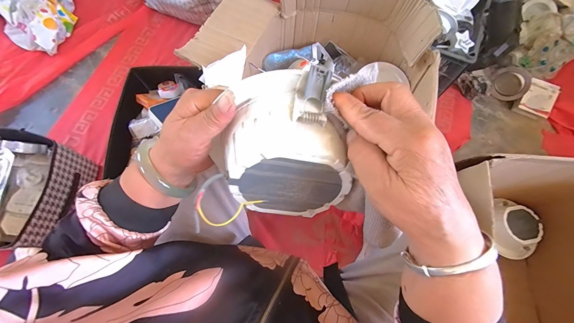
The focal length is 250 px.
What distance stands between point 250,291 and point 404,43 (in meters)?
0.73

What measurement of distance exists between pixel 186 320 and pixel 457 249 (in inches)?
8.33

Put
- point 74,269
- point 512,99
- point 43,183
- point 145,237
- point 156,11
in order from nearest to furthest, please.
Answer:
point 74,269 < point 145,237 < point 43,183 < point 512,99 < point 156,11

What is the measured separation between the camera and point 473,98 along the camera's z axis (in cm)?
105.6

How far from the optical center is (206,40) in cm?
65.0

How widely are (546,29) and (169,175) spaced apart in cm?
150.7

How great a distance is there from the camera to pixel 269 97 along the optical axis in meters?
0.21

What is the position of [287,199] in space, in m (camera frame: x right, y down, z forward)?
(0.000, 0.038, 0.251)

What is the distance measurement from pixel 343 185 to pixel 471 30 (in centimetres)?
96.2

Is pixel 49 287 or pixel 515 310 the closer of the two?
pixel 49 287

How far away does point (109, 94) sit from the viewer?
3.315 feet

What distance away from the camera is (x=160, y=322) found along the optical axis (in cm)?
19.8

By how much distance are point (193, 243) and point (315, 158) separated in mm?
184

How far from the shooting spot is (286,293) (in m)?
0.28

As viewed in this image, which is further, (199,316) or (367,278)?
(367,278)

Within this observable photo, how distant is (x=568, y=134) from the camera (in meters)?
1.01

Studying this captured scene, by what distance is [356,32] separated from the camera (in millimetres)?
785

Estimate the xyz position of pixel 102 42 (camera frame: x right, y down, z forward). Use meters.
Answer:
(-0.818, -0.527, 1.128)

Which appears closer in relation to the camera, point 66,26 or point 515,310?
point 515,310

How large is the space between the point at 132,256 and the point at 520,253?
101.7 centimetres

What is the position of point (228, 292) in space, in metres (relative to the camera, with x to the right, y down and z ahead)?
(-0.057, 0.129, 0.250)

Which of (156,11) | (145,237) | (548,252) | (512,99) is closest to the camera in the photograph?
(145,237)

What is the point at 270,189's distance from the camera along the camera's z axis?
0.775ft
